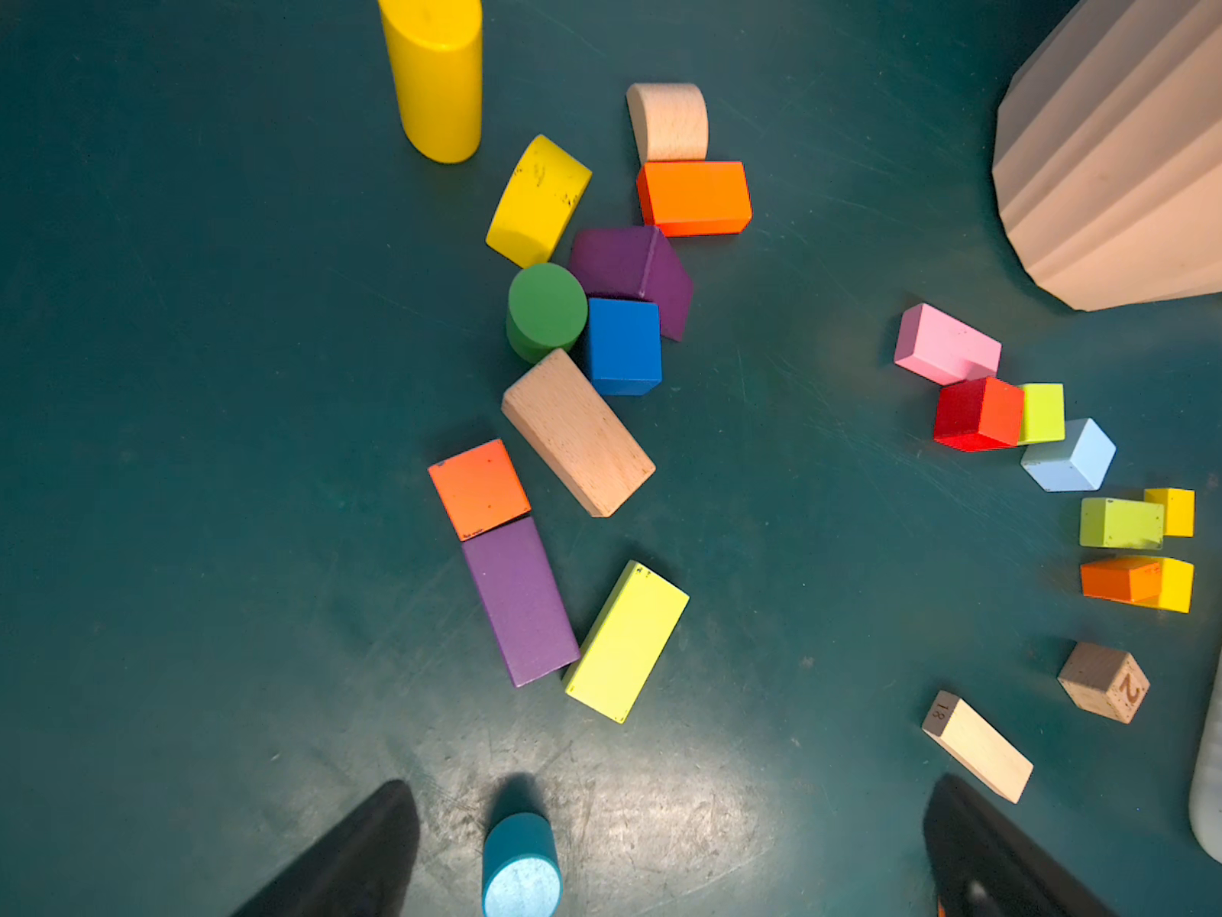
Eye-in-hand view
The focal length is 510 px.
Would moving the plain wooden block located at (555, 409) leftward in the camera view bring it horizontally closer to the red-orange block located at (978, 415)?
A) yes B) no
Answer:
B
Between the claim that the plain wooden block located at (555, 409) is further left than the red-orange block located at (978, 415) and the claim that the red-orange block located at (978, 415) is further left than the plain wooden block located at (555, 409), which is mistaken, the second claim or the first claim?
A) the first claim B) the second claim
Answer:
B
